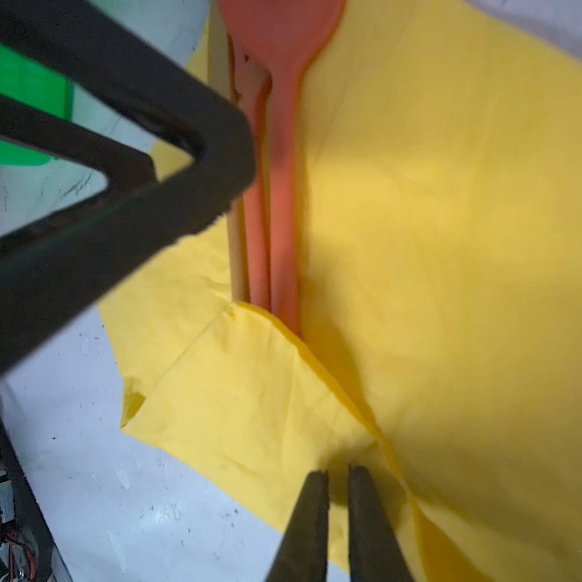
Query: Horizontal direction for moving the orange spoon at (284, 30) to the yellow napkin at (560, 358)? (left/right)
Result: right
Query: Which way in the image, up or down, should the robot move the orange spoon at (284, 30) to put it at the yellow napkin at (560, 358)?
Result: down
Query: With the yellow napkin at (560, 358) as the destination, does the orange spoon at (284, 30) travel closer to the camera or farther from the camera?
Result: closer
